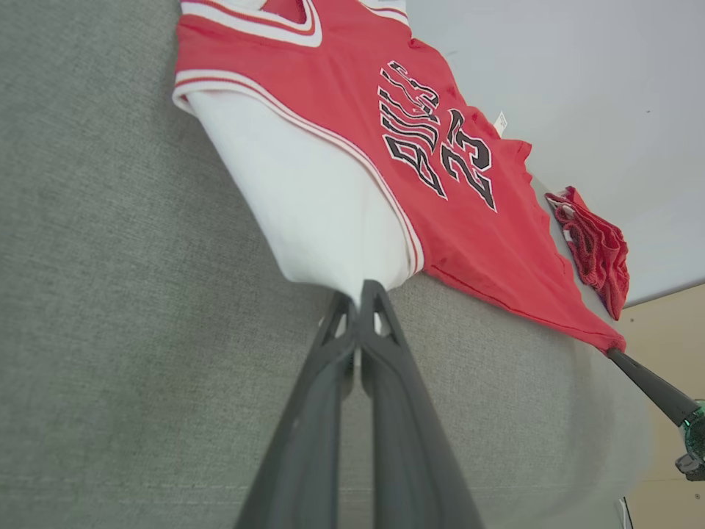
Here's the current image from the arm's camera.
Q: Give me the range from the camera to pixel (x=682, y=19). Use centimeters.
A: Close to 51.7cm.
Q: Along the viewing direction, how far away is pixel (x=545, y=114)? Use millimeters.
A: Pixel (x=545, y=114) sits about 667mm away.
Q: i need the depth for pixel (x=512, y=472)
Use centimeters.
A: About 25.3cm.
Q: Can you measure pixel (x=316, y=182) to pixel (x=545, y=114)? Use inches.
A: Just about 27.1in.
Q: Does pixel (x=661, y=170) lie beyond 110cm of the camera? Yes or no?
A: No.
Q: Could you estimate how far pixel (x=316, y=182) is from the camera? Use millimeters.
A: It's 154mm away.
